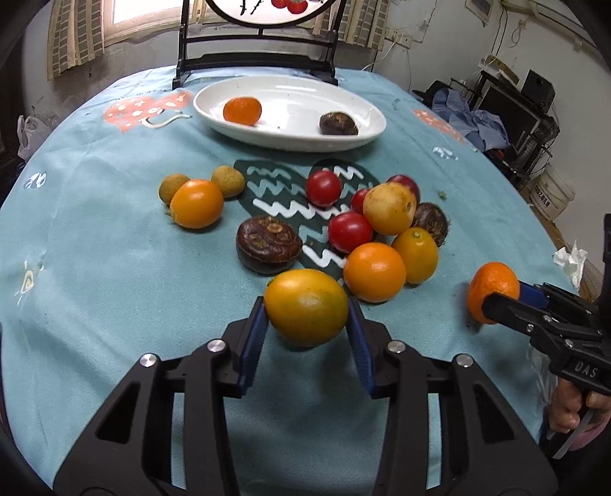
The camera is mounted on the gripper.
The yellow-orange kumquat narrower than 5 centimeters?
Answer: Yes.
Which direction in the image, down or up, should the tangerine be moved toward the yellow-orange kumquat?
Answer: Down.
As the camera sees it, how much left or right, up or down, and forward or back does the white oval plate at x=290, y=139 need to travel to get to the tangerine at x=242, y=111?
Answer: 5.4 centimeters left, then 5.0 centimeters up, then 2.5 centimeters forward.
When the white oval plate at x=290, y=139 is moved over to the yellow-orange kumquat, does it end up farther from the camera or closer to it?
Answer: Closer.
